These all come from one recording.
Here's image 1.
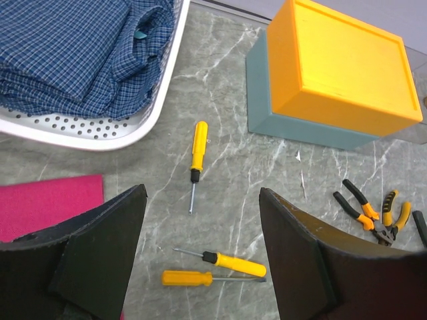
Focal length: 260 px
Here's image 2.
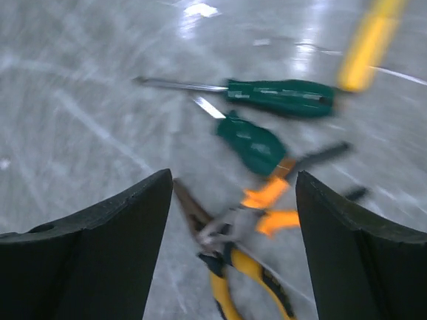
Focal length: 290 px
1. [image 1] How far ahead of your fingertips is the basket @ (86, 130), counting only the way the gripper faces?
176 millimeters.
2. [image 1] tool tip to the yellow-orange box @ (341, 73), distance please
318 millimeters.
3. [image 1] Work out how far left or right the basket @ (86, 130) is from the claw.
Left: 169 millimeters.
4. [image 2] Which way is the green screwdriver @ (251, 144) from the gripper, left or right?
Right.
